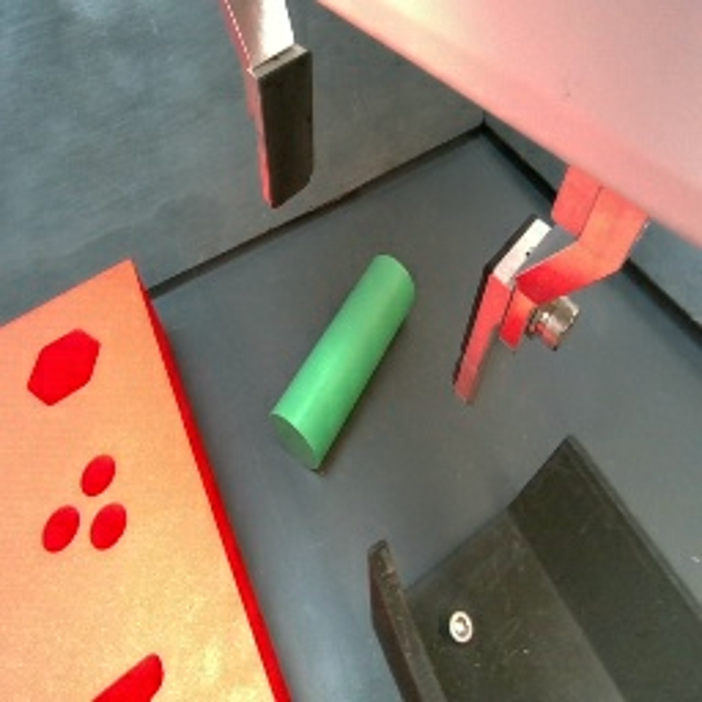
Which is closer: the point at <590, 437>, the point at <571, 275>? It looks like the point at <571, 275> is nearer.
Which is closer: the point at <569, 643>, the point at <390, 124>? It looks like the point at <569, 643> is nearer.
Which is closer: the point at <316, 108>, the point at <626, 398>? It looks like the point at <626, 398> is nearer.
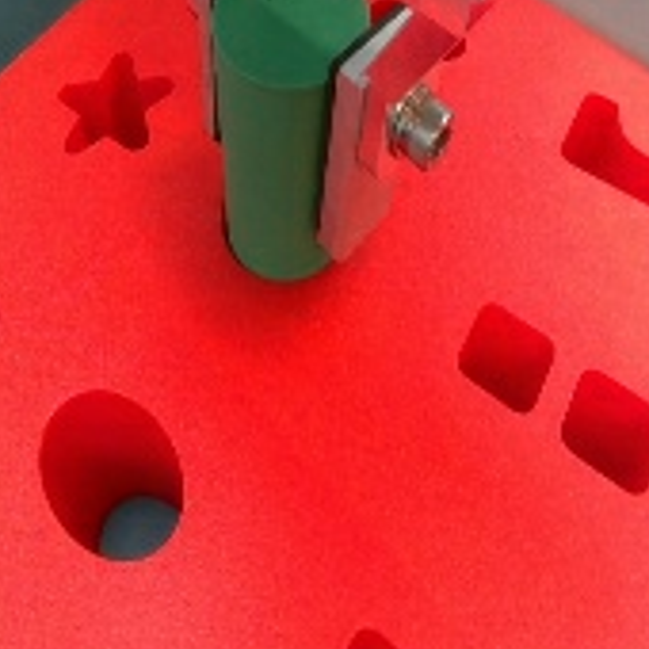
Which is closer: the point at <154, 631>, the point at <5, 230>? It looks like the point at <154, 631> is nearer.
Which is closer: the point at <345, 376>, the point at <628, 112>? It looks like the point at <345, 376> is nearer.
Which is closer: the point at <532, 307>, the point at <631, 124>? It looks like the point at <532, 307> is nearer.
